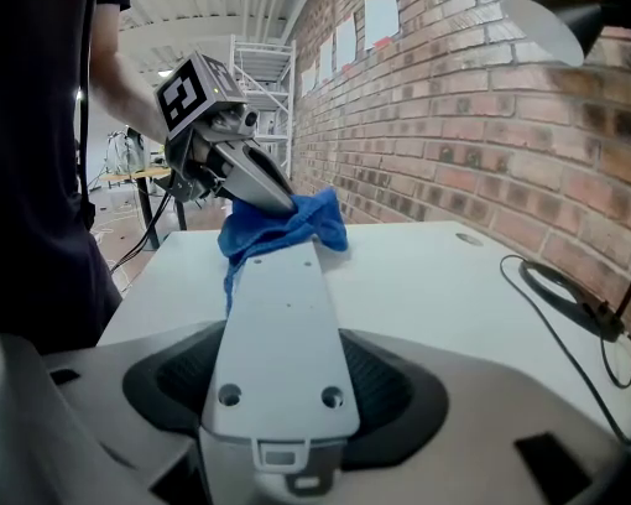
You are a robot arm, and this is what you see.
closer to viewer the table near column 433, row 269 vs the cloth near column 288, row 228 ... The cloth
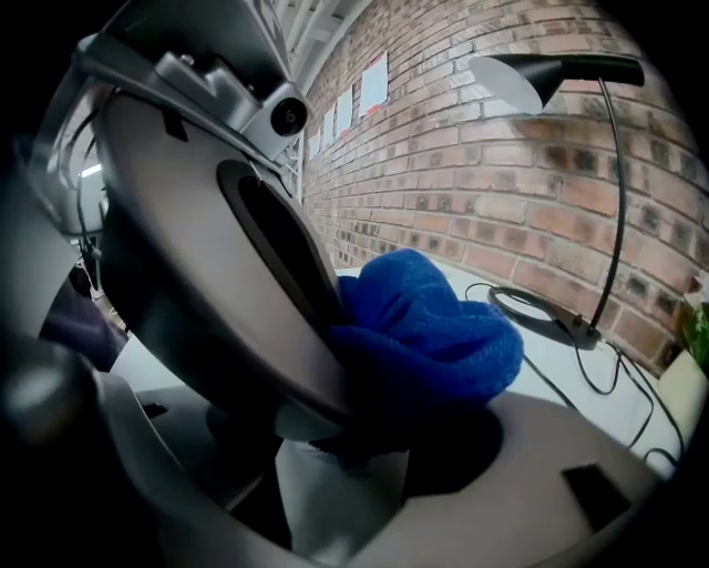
closer to viewer the surface at column 413, row 141 vs the surface at column 346, row 208 ... The surface at column 413, row 141
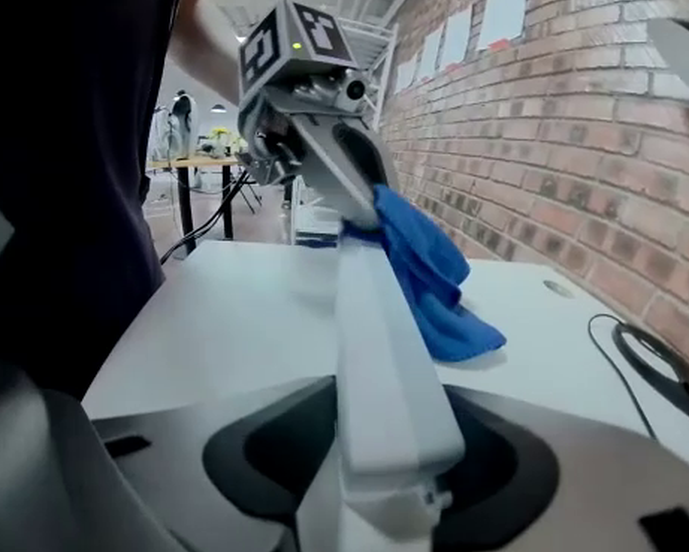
closer to viewer the surface at column 531, row 145 vs the cloth near column 426, row 280 ... The cloth near column 426, row 280
